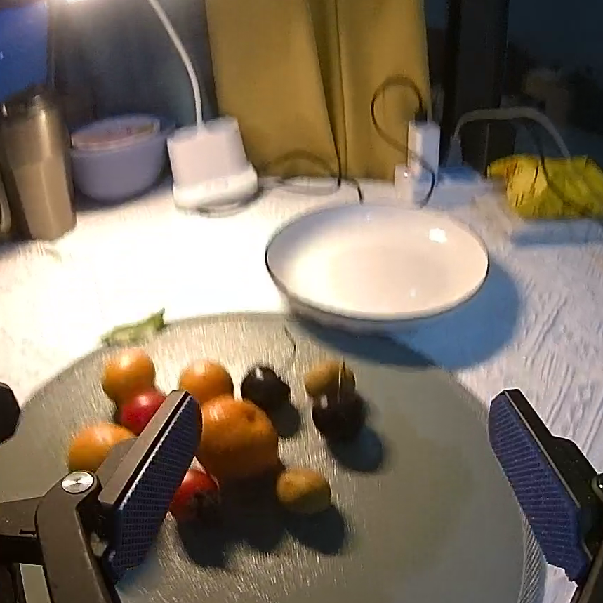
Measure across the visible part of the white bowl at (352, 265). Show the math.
Real size ≈ 17.2 cm
Edges: (267, 268), (488, 268)
Apparent size = 488 - 267 = 221 px
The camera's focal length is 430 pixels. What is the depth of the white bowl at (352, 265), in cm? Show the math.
Distance from the camera = focal length × real size / apparent size = 430 × 17.2 / 221 = 33.5 cm
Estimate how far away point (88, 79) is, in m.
0.504
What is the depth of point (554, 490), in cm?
7.2
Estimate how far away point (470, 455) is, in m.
0.215
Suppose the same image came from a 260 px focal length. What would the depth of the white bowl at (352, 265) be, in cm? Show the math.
Distance from the camera = focal length × real size / apparent size = 260 × 17.2 / 221 = 20.2 cm
